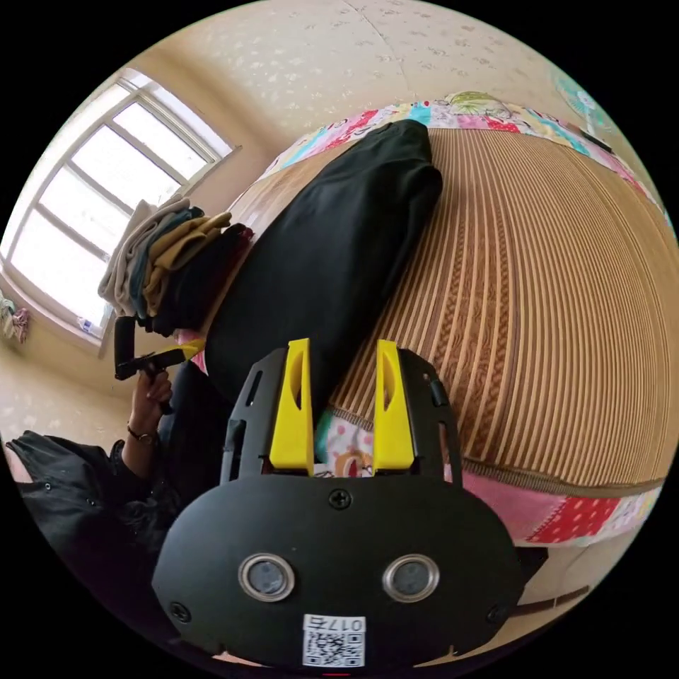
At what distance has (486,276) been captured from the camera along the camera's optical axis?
0.161 metres

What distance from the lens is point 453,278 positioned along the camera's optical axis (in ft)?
0.586

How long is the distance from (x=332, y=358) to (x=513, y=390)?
16.7 cm

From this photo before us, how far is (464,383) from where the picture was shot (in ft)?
0.469

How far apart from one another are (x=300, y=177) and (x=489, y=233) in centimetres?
65.8

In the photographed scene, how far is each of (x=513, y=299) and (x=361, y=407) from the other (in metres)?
0.181

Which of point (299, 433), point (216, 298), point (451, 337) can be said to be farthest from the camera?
point (216, 298)

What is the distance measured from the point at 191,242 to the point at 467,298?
524 millimetres

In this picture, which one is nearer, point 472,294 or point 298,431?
point 298,431

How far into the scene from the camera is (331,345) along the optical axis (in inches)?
7.61

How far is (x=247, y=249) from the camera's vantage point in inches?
17.86

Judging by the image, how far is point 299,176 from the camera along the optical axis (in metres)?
0.547

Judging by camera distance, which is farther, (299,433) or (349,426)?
(349,426)

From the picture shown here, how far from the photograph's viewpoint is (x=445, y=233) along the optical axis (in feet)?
0.661

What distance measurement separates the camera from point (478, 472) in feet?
0.368

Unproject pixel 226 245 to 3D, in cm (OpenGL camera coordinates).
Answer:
(-28.7, 25.8, -42.0)

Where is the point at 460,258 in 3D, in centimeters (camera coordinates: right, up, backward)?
(13.5, 9.7, -18.2)

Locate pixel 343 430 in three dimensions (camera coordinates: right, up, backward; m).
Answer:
(0.004, -0.081, -0.181)

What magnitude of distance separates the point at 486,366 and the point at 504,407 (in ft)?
0.125

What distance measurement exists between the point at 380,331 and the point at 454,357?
77mm

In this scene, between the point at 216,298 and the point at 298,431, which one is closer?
the point at 298,431

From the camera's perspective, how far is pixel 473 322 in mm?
155

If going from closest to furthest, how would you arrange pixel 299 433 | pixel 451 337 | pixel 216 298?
pixel 299 433
pixel 451 337
pixel 216 298
